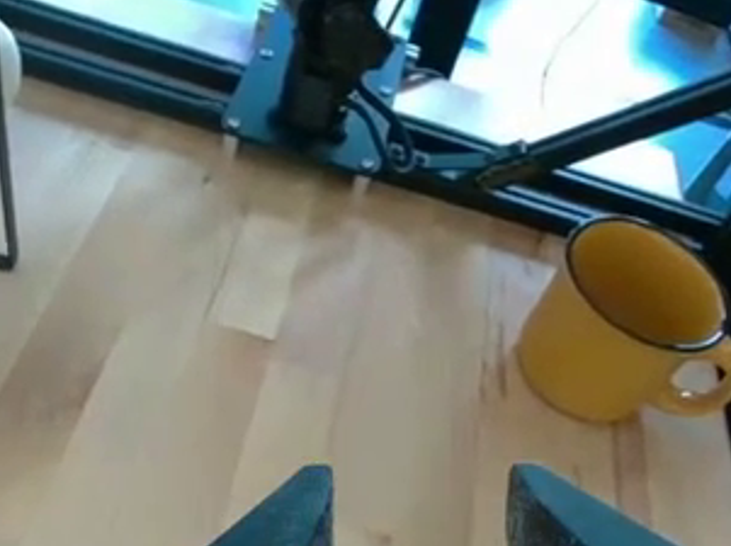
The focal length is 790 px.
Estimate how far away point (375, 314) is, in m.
0.554
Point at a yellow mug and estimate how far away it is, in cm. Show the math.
Position in the image: (615, 285)
Edge pixels: (598, 421), (687, 249)
Size in pixels = √((687 − 598)² + (421 − 249)²) = 194 px
Physical size ≈ 12.9 cm
Depth = focal length × physical size / size in pixels = 790 × 12.9 / 194 = 52.5 cm
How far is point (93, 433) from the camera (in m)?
0.445
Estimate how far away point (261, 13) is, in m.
0.727
